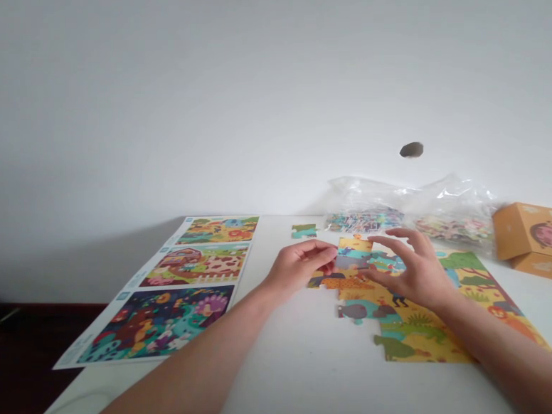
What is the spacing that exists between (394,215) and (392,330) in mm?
287

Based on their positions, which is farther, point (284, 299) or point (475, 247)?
point (475, 247)

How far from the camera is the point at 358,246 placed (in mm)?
293

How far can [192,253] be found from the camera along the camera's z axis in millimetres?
473

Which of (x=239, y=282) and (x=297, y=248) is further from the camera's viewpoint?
(x=239, y=282)

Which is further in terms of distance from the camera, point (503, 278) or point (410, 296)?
point (503, 278)

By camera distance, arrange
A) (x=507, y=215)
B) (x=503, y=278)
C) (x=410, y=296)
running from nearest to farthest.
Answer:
(x=410, y=296) → (x=503, y=278) → (x=507, y=215)

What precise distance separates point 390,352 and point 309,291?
0.474 feet

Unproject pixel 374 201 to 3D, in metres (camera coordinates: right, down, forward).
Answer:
(0.219, -0.017, 0.463)

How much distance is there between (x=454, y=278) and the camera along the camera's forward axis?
0.300 metres

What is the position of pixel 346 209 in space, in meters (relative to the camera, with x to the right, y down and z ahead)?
(0.159, 0.006, 0.480)

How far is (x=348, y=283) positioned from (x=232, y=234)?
0.287 meters

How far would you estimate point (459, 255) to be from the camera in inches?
13.43

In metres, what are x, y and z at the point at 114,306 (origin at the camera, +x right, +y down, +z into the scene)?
(-0.230, 0.195, 0.388)

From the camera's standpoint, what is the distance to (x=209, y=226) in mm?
559

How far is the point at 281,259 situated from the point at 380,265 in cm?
18.3

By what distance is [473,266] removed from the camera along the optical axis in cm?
31.4

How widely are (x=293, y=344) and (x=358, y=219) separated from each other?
1.004 feet

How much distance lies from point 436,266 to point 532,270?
0.226m

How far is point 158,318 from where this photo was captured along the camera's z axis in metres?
0.352

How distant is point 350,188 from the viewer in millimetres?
460

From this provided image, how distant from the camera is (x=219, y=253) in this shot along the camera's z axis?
46.3 cm

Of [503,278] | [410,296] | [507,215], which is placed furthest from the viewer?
[507,215]
